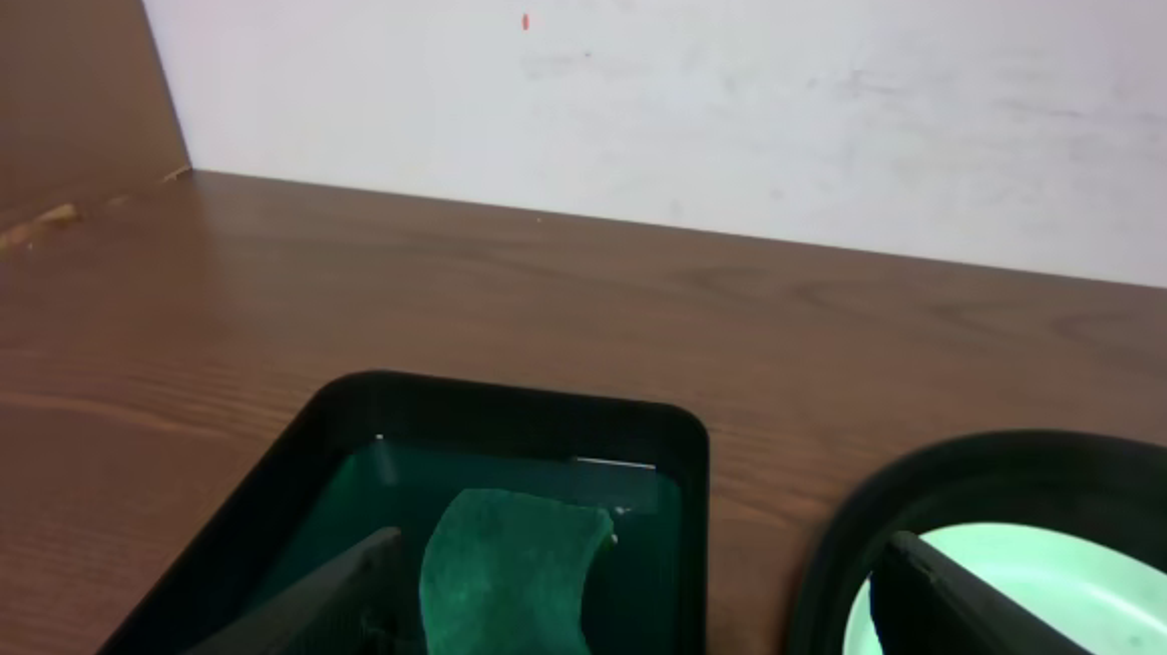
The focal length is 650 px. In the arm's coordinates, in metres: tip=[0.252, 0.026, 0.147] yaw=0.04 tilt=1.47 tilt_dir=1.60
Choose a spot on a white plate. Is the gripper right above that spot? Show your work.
White plate: at (1119, 607)
Spot straight below the gripper: below the picture
Offset right in the picture ≈ 0.212 m
Offset up in the picture ≈ 0.107 m
Picture right, in the arm's axes = (cos(yaw), sin(yaw)) = (cos(0.04), sin(0.04)) = (0.999, 0.040)
Picture up, in the arm's axes = (-sin(yaw), cos(yaw)) = (-0.040, 0.999)
Move = offset right × picture right + offset up × picture up = 0.212 × (0.999, 0.040) + 0.107 × (-0.040, 0.999) = (0.208, 0.115) m
Target = tip + move = (0.252, 0.026) + (0.208, 0.115) = (0.460, 0.141) m
Distance to move = √(0.208² + 0.115²) = 0.238 m
Lined up (within 0.02 m)? 0.238 ≥ 0.02, so no
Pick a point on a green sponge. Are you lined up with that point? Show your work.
Green sponge: at (514, 545)
Spot straight below the gripper: below the picture
Offset right in the picture ≈ -0.040 m
Offset up in the picture ≈ 0.107 m
Picture right, in the arm's axes = (cos(yaw), sin(yaw)) = (cos(0.04), sin(0.04)) = (0.999, 0.040)
Picture up, in the arm's axes = (-sin(yaw), cos(yaw)) = (-0.040, 0.999)
Move = offset right × picture right + offset up × picture up = -0.040 × (0.999, 0.040) + 0.107 × (-0.040, 0.999) = (-0.044, 0.105) m
Target = tip + move = (0.252, 0.026) + (-0.044, 0.105) = (0.208, 0.131) m
Distance to move = √((-0.044)² + 0.105²) = 0.114 m
Lined up (within 0.02 m)? 0.114 ≥ 0.02, so no
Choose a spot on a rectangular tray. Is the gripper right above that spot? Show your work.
Rectangular tray: at (398, 437)
Spot straight below the gripper: below the picture
Offset right in the picture ≈ -0.114 m
Offset up in the picture ≈ 0.192 m
Picture right, in the arm's axes = (cos(yaw), sin(yaw)) = (cos(0.04), sin(0.04)) = (0.999, 0.040)
Picture up, in the arm's axes = (-sin(yaw), cos(yaw)) = (-0.040, 0.999)
Move = offset right × picture right + offset up × picture up = -0.114 × (0.999, 0.040) + 0.192 × (-0.040, 0.999) = (-0.122, 0.187) m
Target = tip + move = (0.252, 0.026) + (-0.122, 0.187) = (0.130, 0.213) m
Distance to move = √((-0.122)² + 0.187²) = 0.223 m
Lined up (within 0.02 m)? 0.223 ≥ 0.02, so no
